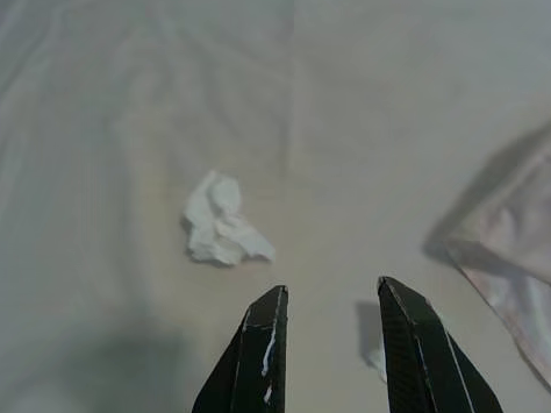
How much distance separates the camera from the crumpled tissue seen at (221, 220)? Answer in a sentence.
It's roughly 33.4 cm from the lens.
How much distance separates the camera from the point at (263, 405)? Answer in a sentence.
It's roughly 7.4 cm from the lens.
How much distance separates the camera from the point at (244, 320)? Answer in a sentence.
It's roughly 9.4 cm from the lens.
How much distance separates the camera from the point at (148, 374)? Answer in a sentence.
It's roughly 29.5 cm from the lens.
How much distance separates the camera from the point at (28, 122)? Answer in a sentence.
It's roughly 42.7 cm from the lens.
How much distance separates the camera from the point at (6, 348)? Answer in a sentence.
It's roughly 31.6 cm from the lens.
Any idea how far the point at (148, 374) is from the crumpled tissue seen at (221, 220)? Tell me briefly.
~10.9 cm
In this photo, does the point at (24, 93) lie less than 20 cm from the point the shot was taken from? Answer yes or no.
no
